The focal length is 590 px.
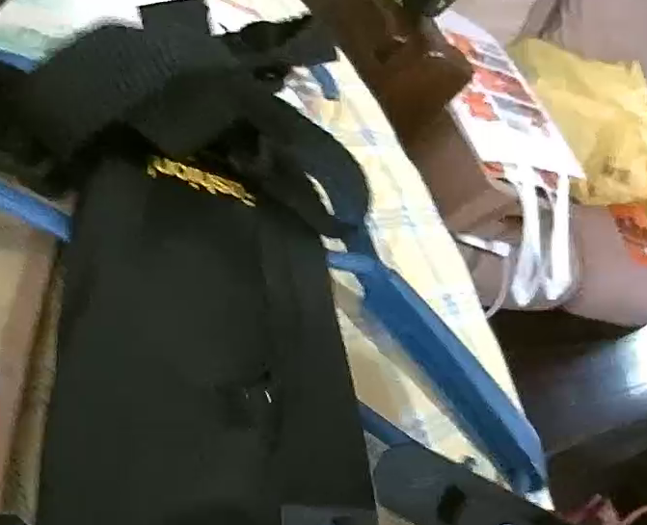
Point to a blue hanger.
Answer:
(429,354)

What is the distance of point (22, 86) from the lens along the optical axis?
153 millimetres

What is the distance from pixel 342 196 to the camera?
0.644ft

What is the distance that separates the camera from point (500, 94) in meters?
0.729

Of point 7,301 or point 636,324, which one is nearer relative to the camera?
point 7,301

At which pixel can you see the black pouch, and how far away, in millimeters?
(198, 373), 139 millimeters

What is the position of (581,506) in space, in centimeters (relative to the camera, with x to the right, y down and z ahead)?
(77.8, 63.7, 150.1)

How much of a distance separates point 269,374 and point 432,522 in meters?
0.057

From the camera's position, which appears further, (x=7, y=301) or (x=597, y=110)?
(x=597, y=110)

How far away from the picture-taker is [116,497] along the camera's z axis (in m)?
0.111

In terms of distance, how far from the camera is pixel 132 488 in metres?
0.114

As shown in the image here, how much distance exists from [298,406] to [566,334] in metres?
1.912

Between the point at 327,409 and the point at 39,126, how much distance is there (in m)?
0.113

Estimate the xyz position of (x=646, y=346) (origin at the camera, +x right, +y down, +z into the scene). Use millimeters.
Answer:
(1468, 288, 2380)

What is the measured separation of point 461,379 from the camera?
22.4 centimetres

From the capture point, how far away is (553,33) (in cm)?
124.1

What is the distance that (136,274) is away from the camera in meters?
0.144

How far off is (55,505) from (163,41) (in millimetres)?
131

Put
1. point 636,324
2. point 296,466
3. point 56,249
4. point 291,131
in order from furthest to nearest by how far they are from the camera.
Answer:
point 636,324
point 291,131
point 56,249
point 296,466
